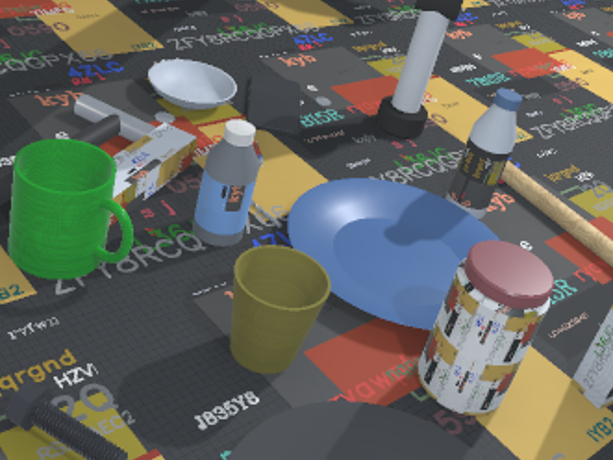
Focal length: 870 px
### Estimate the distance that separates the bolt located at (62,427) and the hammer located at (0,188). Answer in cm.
Roughly 30.3 centimetres

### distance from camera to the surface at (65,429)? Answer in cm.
Roughly 65.4 centimetres

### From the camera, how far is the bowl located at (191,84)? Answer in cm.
Roughly 116.8 centimetres

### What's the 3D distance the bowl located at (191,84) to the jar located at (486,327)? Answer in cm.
Roughly 60.0 centimetres

